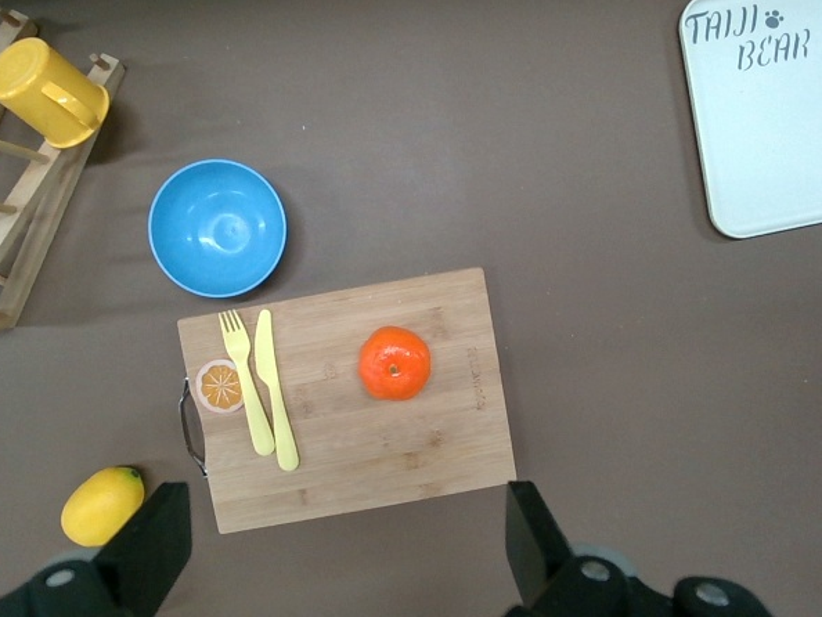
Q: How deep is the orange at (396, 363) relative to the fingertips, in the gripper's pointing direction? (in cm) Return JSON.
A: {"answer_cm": 34.6}
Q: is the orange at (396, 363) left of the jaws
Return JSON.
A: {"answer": false}
